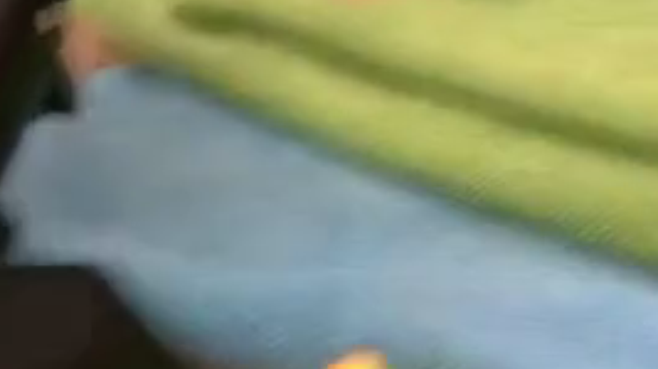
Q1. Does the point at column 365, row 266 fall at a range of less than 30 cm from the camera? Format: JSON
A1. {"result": true}

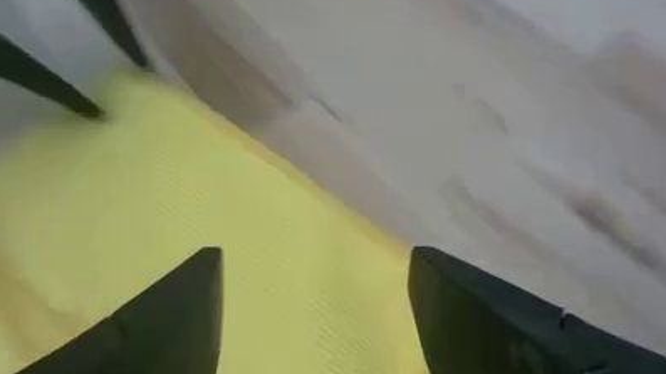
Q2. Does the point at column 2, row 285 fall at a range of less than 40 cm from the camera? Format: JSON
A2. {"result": true}

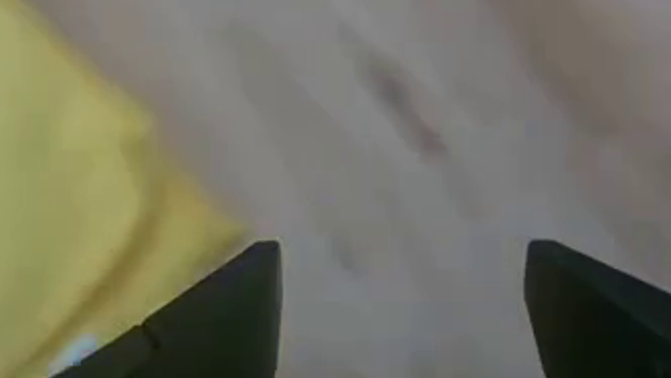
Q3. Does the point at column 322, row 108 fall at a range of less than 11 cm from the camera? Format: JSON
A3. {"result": false}

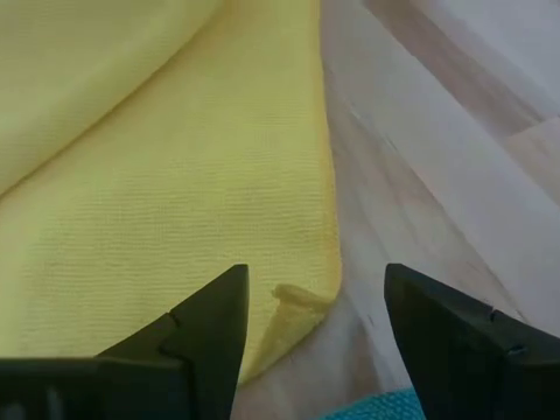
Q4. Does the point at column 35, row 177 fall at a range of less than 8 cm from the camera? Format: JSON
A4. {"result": false}

